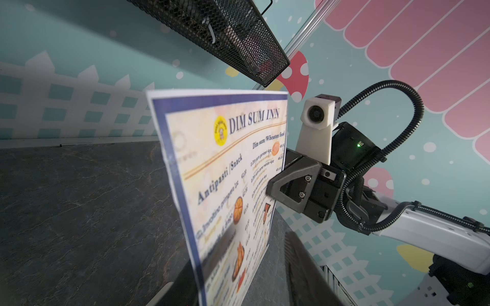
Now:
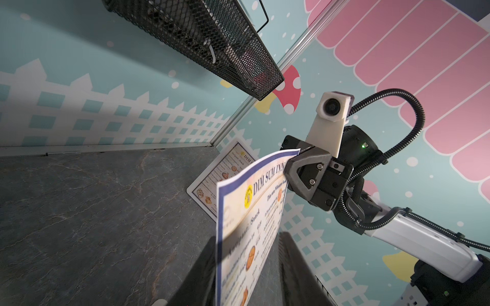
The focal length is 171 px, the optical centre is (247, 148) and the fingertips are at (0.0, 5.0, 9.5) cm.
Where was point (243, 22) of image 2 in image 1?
[246, 4]
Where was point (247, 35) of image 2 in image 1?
[251, 18]
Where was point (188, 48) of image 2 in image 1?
[187, 28]
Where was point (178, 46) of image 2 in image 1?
[175, 25]
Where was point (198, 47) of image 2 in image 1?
[197, 26]
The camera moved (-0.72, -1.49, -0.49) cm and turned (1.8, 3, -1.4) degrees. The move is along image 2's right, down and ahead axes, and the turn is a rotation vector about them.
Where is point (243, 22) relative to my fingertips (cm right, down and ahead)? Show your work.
Same point in image 1: (246, 4)
Lens distortion: small
Without the rotation = (246, 4) rotated by (-1.8, -3, 1.4) degrees = (241, 13)
Disparity in y = 13 - 22 = -9 px, too small to triangulate
Depth: about 22.0 cm
Right of the camera: about -0.5 cm
Down from the camera: about -15.2 cm
From the fingertips = (right, down, depth) - fingertips = (-0.5, -15.2, 22.0) - (0.0, 5.0, 9.5) = (-0.5, -20.2, 12.5) cm
Is that point where the fingertips would close? no
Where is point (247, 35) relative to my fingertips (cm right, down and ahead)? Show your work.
Same point in image 1: (251, 18)
Lens distortion: small, but non-square pixels can throw off triangulation
Depth: about 24.4 cm
Right of the camera: about 0.1 cm
Down from the camera: about -15.2 cm
From the fingertips = (right, down, depth) - fingertips = (0.1, -15.2, 24.4) - (0.0, 5.0, 9.5) = (0.1, -20.2, 14.9) cm
Is that point where the fingertips would close? no
